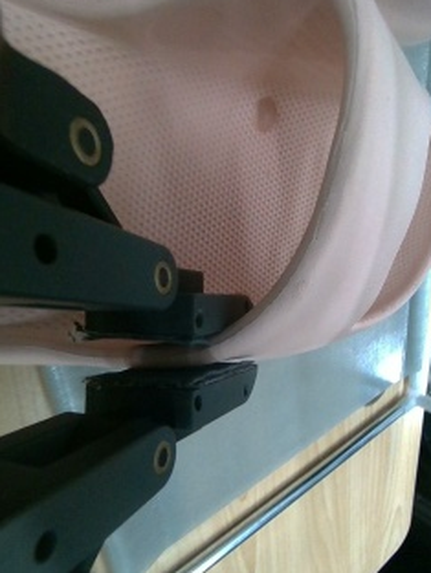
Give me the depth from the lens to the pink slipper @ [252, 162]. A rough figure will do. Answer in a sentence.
The camera is separated from the pink slipper @ [252, 162] by 14 cm.

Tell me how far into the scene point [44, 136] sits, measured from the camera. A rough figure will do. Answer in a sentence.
In this image, the depth of point [44, 136] is roughly 5 cm.

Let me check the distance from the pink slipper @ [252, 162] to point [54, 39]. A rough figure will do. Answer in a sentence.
Point [54, 39] lies at a distance from the pink slipper @ [252, 162] of about 7 cm.

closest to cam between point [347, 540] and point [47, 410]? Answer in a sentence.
Of point [347, 540] and point [47, 410], nearest the camera position is point [47, 410].

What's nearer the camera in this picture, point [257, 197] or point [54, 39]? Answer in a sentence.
The nearer to the camera, of point [257, 197] and point [54, 39], is point [54, 39].

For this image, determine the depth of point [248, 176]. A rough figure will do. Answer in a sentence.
The distance between the camera and point [248, 176] comes out to 14 cm.

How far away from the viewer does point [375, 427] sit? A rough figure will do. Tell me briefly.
The distance between the lens and point [375, 427] is 30 cm.

